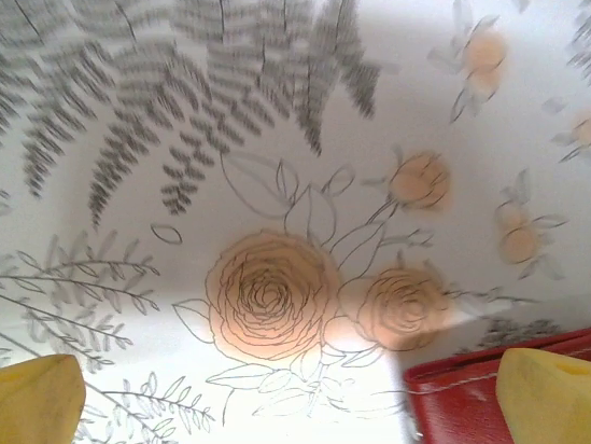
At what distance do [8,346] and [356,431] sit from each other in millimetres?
106

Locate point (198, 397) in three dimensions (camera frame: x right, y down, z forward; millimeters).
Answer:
(-29, 52, 124)

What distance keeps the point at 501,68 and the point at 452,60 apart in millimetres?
16

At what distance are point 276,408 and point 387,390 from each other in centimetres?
3.5

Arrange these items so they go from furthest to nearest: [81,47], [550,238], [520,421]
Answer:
[550,238]
[81,47]
[520,421]

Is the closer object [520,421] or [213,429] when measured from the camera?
[520,421]

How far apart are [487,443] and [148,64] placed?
0.482 feet

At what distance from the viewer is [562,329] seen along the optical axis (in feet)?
0.457

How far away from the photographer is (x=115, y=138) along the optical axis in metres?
0.117

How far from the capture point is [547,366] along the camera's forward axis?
0.265ft

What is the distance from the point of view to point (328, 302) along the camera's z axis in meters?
0.128

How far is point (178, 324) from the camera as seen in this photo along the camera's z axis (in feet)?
0.401

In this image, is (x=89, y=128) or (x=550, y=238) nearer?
(x=89, y=128)

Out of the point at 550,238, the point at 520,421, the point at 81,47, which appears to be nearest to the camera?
the point at 520,421

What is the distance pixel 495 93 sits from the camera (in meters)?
0.132

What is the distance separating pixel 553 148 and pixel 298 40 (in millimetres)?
88

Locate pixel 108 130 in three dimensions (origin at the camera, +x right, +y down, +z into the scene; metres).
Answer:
(-0.053, -0.026, 0.117)

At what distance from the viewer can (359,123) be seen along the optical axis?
0.414 feet

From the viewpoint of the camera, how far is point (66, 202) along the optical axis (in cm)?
11.6

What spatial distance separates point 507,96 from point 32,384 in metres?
0.146

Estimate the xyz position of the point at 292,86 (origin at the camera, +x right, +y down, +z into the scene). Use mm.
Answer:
(-1, -40, 123)

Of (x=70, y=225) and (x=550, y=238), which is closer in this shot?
(x=70, y=225)

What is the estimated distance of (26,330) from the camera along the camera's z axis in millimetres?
116
